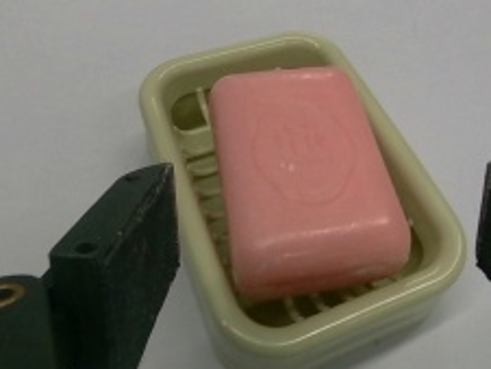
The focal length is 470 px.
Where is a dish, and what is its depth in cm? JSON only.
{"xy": [296, 341], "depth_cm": 13.0}
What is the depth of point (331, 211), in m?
0.14
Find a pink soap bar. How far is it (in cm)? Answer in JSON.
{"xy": [307, 172], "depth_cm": 14.3}
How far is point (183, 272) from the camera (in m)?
0.17
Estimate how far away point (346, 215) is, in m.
0.14
